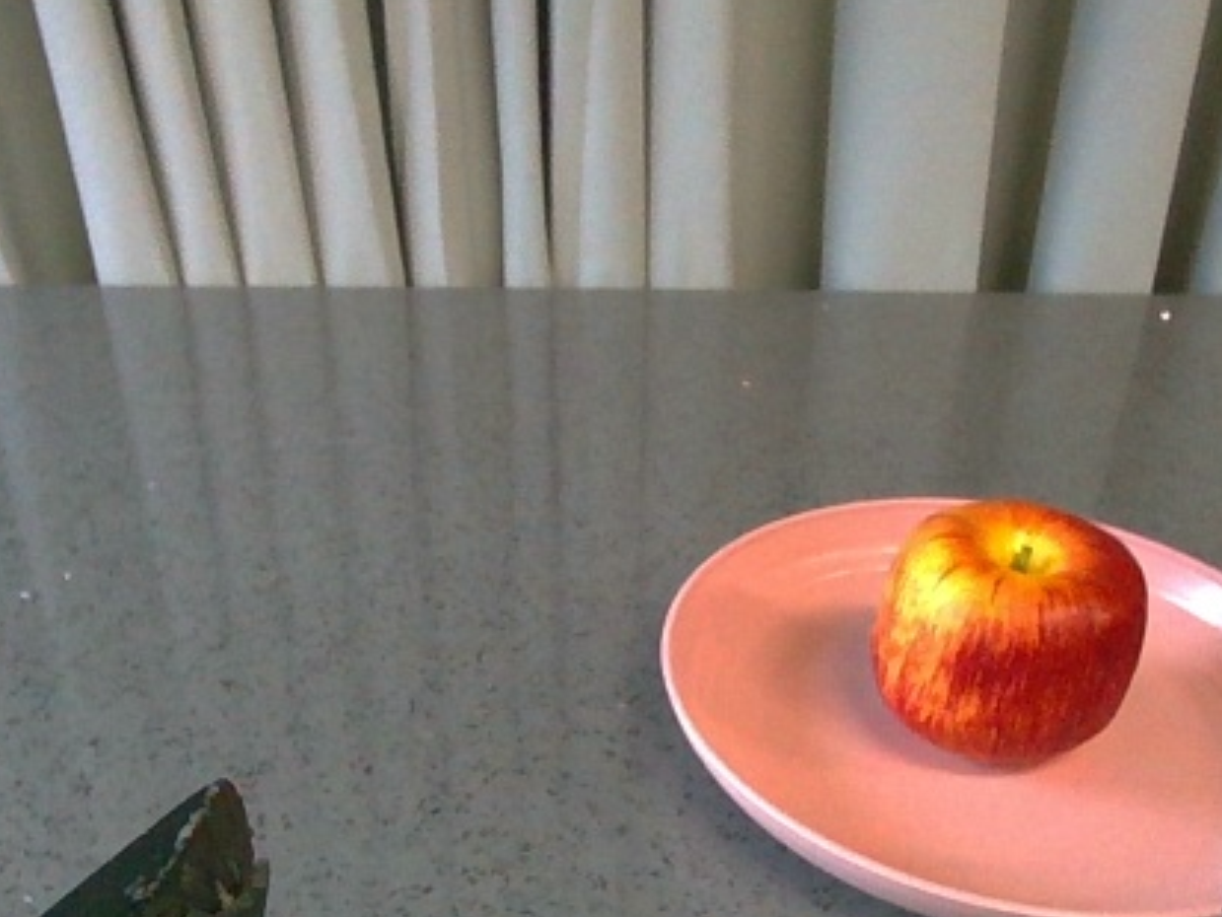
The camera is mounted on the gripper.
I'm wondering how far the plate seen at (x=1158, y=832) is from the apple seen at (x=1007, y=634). Straight line: 2.7 inches.
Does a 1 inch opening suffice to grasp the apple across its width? Nope.
